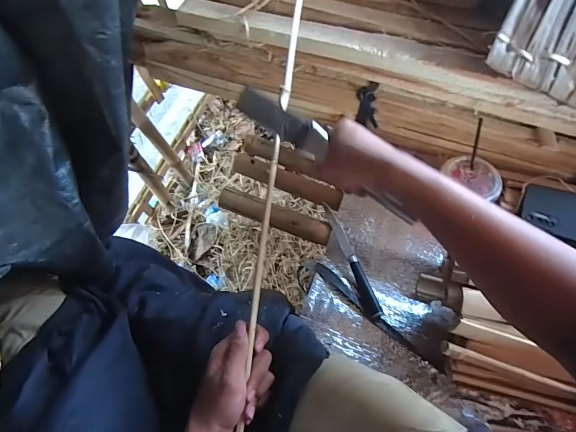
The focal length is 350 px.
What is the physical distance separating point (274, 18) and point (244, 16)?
0.173 ft

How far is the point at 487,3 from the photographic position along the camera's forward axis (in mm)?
620

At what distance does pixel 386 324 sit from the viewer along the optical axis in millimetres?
583

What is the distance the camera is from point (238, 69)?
70.5 cm

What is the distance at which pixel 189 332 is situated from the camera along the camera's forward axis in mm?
492

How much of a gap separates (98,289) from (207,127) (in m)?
0.900

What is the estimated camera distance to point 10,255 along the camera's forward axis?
0.466 m

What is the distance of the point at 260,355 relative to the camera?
0.410 metres

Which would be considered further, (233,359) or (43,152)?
(43,152)

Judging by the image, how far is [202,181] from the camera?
1.295 metres

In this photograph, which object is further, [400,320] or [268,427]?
[400,320]

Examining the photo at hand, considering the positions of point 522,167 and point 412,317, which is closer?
point 412,317

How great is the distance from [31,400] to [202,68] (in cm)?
63.1

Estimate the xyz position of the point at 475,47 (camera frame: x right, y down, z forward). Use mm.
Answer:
(303, -274, 587)

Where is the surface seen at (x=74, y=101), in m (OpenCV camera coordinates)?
(-0.283, -0.151, 0.457)

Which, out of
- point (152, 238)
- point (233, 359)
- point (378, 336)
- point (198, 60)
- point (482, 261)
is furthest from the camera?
point (152, 238)

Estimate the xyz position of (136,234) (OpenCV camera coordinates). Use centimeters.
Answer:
(-49.1, 6.1, 112.7)

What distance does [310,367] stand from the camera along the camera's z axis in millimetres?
436

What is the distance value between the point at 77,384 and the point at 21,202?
24.9cm

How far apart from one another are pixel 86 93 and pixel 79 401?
37.4cm

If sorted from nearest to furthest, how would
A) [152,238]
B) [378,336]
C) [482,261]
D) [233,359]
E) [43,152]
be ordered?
[482,261] → [233,359] → [43,152] → [378,336] → [152,238]

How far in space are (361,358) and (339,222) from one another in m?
0.236

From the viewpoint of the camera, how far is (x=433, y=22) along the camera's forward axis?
0.627m
